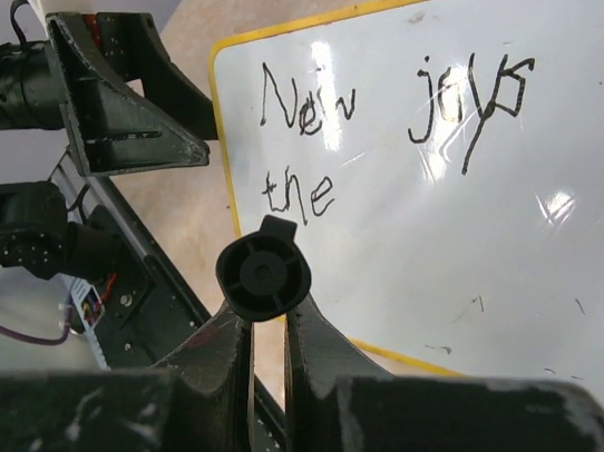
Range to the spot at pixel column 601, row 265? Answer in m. 0.192 m
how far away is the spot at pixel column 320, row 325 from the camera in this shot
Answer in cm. 10.5 cm
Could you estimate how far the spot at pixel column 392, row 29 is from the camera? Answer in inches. 8.5 in
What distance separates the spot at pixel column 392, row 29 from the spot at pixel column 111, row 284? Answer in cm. 43.6 cm
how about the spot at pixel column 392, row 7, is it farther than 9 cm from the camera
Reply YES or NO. YES
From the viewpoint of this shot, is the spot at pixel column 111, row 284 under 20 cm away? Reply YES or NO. NO
